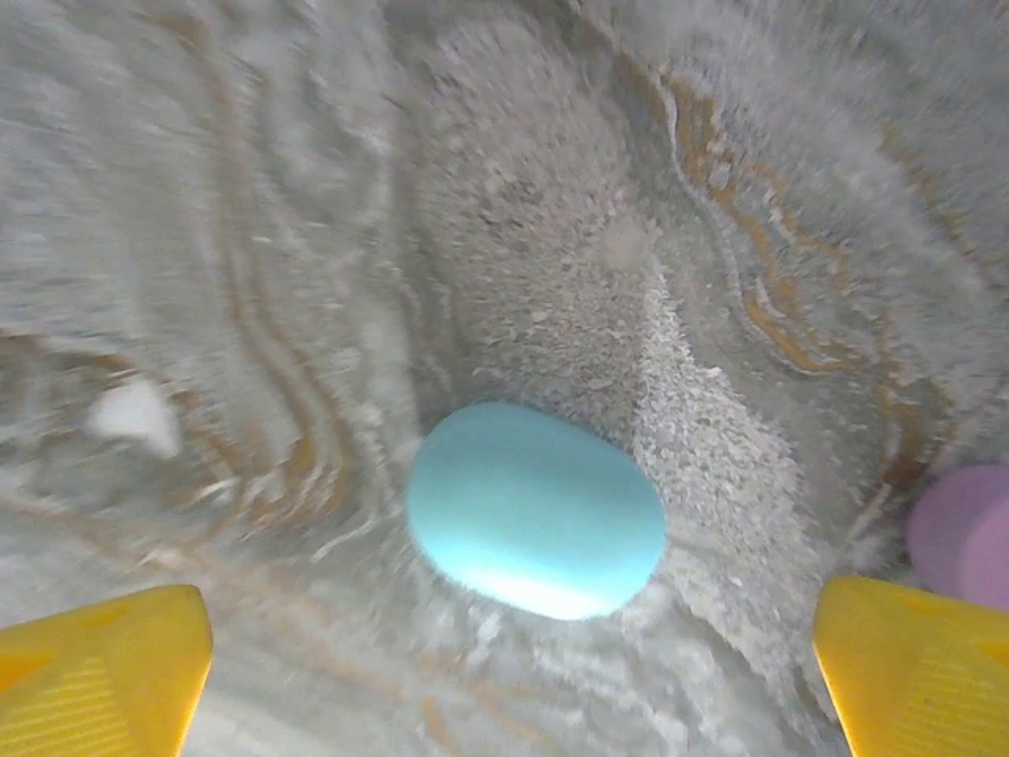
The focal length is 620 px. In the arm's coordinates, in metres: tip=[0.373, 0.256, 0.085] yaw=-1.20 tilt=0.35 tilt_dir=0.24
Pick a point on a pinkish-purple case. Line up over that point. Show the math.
Pinkish-purple case: pixel (965, 533)
Where the gripper would land: (503, 527)
Error right in the picture ≈ 0.109 m
Error up in the picture ≈ -0.008 m
Picture right, in the arm's axes = (cos(yaw), sin(yaw)) = (cos(-1.20), sin(-1.20)) = (0.362, -0.932)
Picture up, in the arm's axes = (-sin(yaw), cos(yaw)) = (0.932, 0.362)
Move = error right × picture right + error up × picture up = 0.109 × (0.362, -0.932) + (-0.008) × (0.932, 0.362) = (0.032, -0.104) m
Goal = tip + move = (0.373, 0.256) + (0.032, -0.104) = (0.405, 0.152) m
Length of the move = √(0.032² + (-0.104)²) = 0.109 m
Lined up to begin with (within 0.02 m)? 0.109 ≥ 0.02, so no
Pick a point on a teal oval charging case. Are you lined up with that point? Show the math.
Teal oval charging case: pixel (536, 508)
Where the gripper would land: (503, 527)
Error right in the picture ≈ 0.008 m
Error up in the picture ≈ 0.003 m
Picture right, in the arm's axes = (cos(yaw), sin(yaw)) = (cos(-1.20), sin(-1.20)) = (0.362, -0.932)
Picture up, in the arm's axes = (-sin(yaw), cos(yaw)) = (0.932, 0.362)
Move = error right × picture right + error up × picture up = 0.008 × (0.362, -0.932) + 0.003 × (0.932, 0.362) = (0.006, -0.006) m
Goal = tip + move = (0.373, 0.256) + (0.006, -0.006) = (0.379, 0.250) m
Length of the move = √(0.006² + (-0.006)²) = 0.008 m
Lined up (within 0.02 m)? 0.008 < 0.02, so yes
